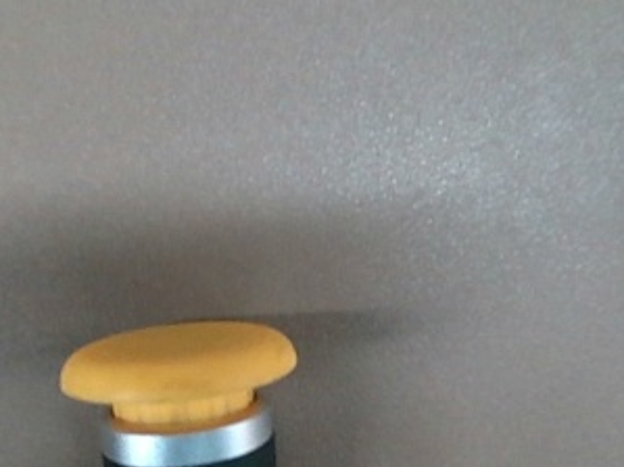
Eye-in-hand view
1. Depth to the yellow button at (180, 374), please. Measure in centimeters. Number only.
13.5
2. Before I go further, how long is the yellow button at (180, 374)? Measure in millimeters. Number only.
40
